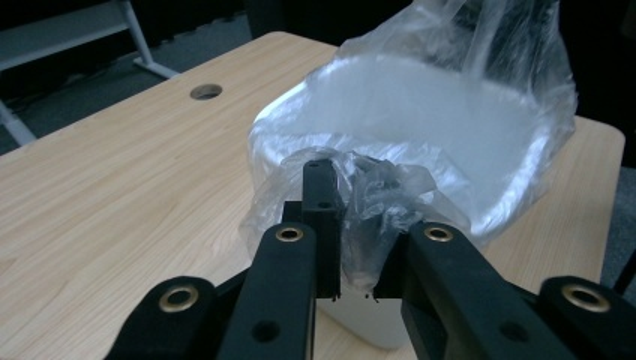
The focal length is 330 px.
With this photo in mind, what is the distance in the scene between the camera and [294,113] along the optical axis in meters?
0.157

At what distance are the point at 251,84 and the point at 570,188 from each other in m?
0.439

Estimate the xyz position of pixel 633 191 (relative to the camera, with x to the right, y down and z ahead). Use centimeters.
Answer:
(119.4, 4.1, 122.5)

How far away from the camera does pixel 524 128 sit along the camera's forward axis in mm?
133

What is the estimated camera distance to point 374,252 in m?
0.088

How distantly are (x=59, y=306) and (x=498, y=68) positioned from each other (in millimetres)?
347

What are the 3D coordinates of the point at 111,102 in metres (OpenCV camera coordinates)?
(-1.109, -0.417, 1.737)

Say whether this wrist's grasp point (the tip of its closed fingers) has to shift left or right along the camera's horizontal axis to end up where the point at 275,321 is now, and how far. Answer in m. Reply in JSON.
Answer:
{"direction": "left", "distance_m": 0.016}

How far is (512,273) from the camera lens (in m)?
0.273

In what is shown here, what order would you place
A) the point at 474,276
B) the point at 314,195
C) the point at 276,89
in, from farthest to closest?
the point at 276,89, the point at 314,195, the point at 474,276

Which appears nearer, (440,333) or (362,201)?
(440,333)

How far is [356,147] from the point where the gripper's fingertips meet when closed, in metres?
0.028

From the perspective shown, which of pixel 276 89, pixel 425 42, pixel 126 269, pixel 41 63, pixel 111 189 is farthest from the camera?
pixel 41 63

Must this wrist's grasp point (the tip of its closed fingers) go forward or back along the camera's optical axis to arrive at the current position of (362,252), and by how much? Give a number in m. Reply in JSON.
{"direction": "back", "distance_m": 0.025}

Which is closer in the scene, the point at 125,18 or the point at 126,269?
the point at 126,269

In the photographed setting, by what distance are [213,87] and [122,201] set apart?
0.794 ft

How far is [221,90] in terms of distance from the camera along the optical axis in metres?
0.501

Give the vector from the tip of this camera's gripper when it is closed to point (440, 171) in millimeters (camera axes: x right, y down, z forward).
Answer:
(34, -10, 2)

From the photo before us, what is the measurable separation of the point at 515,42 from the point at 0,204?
47.3 cm

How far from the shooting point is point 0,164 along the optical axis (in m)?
0.388

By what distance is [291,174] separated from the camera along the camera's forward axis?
0.120m

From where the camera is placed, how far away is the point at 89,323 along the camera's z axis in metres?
0.249

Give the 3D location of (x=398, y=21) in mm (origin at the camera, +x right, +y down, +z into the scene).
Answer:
(39, -77, 156)

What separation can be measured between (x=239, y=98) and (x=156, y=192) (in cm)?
20.1

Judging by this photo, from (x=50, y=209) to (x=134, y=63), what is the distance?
80.80 inches

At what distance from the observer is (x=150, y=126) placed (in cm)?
43.7

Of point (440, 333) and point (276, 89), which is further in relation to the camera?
point (276, 89)
